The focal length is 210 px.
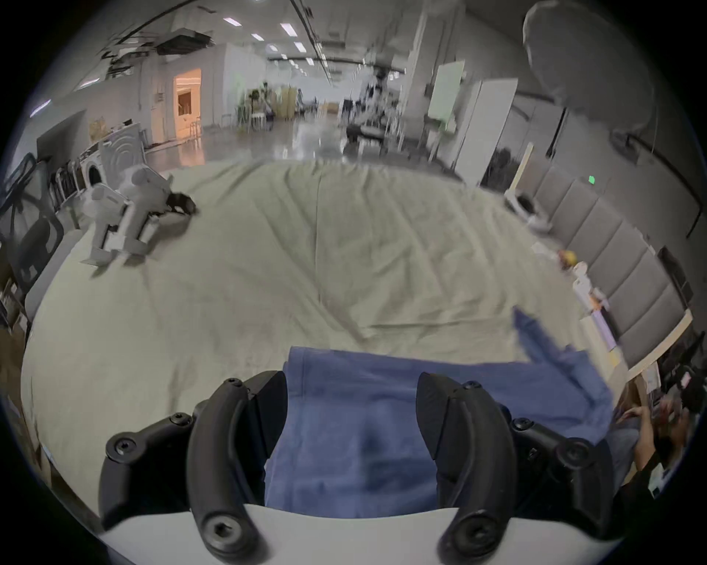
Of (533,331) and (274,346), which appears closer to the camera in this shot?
(274,346)

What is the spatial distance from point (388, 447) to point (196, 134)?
23.885ft

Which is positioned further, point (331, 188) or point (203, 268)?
point (331, 188)

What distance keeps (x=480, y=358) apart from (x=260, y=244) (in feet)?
1.291

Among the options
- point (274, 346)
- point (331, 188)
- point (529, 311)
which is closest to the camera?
point (274, 346)

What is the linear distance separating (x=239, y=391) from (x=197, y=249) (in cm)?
35.4

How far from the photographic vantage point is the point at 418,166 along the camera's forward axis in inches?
112.94

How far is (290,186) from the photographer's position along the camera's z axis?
20.55 inches

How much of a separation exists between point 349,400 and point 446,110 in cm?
422.5

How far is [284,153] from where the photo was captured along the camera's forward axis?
257.5cm

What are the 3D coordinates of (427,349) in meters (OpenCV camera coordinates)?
(0.095, 0.085, 0.248)

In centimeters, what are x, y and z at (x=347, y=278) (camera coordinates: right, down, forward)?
(-0.8, -0.8, 31.5)

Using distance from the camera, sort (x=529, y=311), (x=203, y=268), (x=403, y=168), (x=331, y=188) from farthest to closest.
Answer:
1. (x=403, y=168)
2. (x=331, y=188)
3. (x=529, y=311)
4. (x=203, y=268)

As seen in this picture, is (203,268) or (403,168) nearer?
(203,268)

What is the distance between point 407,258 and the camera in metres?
0.371

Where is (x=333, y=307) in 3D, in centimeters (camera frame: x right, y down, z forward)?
(-2.7, 3.2, 27.3)

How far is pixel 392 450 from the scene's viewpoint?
159 mm

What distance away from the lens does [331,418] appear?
177mm

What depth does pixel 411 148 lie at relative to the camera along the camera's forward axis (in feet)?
12.690

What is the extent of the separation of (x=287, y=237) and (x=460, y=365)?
13.55 inches

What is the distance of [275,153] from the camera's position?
255.6 centimetres

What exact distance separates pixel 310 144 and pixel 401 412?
12.893ft

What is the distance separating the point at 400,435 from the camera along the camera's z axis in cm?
17.1
